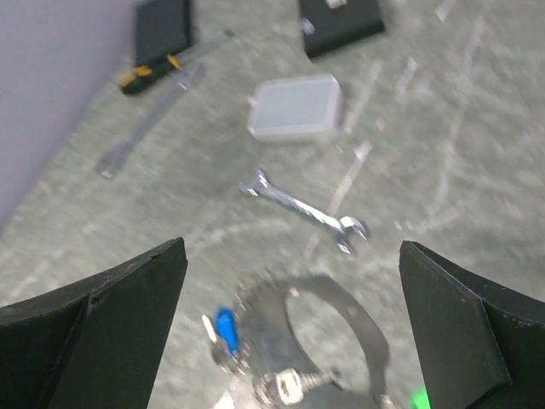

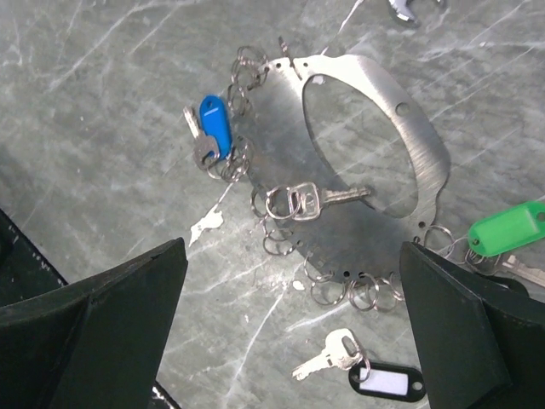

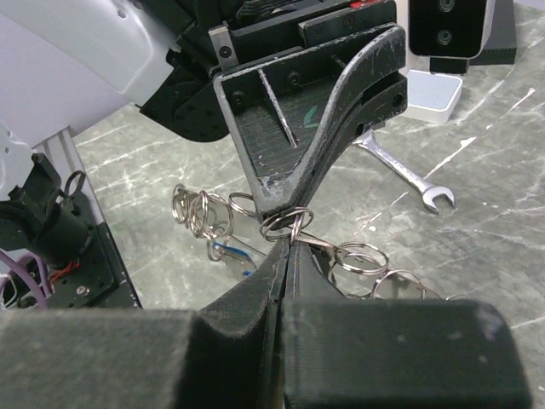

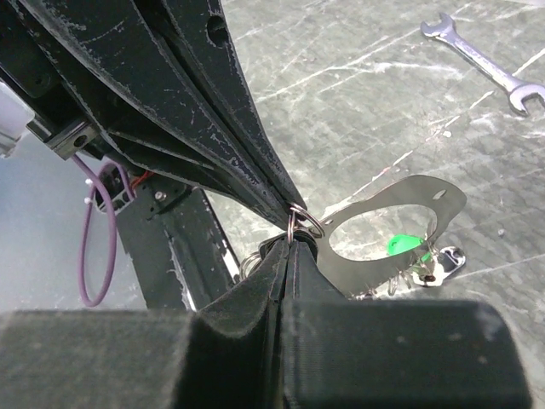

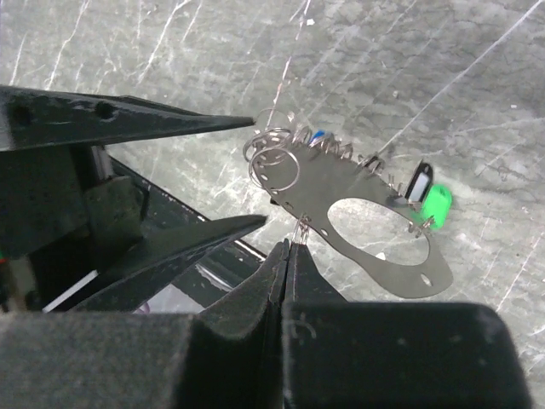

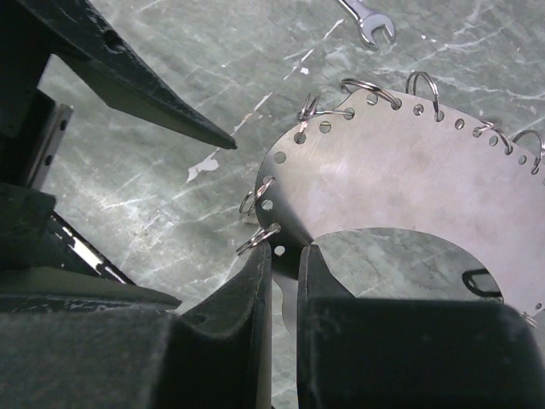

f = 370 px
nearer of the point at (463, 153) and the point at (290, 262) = point at (290, 262)
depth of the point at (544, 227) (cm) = 15.8
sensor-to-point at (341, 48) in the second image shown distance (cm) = 24.8
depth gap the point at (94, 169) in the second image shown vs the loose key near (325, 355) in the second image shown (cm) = 7.8
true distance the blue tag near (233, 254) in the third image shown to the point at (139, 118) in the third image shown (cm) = 36.5
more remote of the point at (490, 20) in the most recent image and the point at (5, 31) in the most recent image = point at (490, 20) in the most recent image
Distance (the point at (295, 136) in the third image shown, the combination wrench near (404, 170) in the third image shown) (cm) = 30.1
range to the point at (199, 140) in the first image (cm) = 51.3
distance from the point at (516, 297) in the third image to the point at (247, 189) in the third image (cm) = 32.5
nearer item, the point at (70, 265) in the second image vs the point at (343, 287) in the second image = point at (343, 287) in the second image
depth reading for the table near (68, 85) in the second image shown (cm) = 33.7
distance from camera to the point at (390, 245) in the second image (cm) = 22.8
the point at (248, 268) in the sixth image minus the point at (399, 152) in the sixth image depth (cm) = -2.7
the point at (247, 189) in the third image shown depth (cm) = 49.0
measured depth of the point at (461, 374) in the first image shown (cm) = 8.6
